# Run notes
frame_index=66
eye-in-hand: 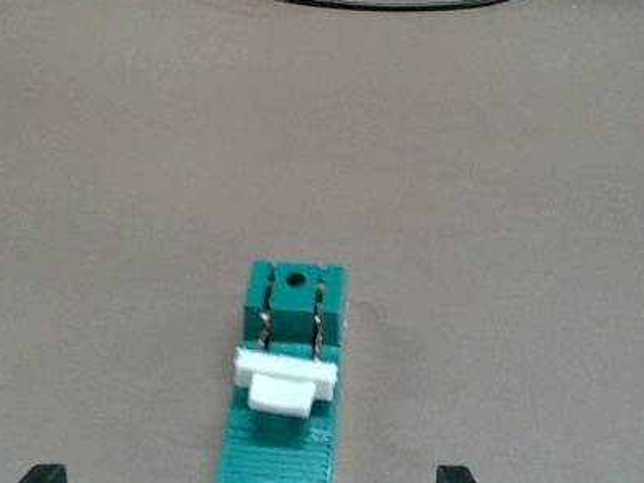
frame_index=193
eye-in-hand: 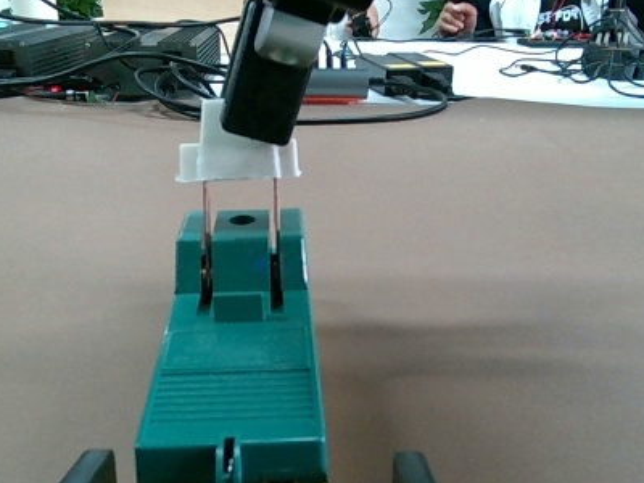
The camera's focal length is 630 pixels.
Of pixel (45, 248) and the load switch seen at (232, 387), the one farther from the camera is pixel (45, 248).
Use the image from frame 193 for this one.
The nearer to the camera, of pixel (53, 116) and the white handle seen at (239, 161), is the white handle seen at (239, 161).
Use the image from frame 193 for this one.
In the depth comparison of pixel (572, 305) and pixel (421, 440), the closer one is pixel (421, 440).
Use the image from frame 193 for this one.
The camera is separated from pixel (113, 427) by 7.2 inches.
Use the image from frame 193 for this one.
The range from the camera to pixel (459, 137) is 20.4 inches.
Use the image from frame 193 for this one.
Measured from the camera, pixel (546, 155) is 18.5 inches away.
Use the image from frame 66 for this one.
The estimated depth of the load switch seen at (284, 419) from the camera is 9.5 inches.
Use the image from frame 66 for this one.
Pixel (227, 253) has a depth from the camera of 13.6 inches.
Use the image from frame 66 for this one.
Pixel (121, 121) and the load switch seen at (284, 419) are 10.8 inches apart.
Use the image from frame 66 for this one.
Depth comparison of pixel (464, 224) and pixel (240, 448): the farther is pixel (464, 224).
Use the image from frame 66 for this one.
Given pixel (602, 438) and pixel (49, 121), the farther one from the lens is pixel (49, 121).
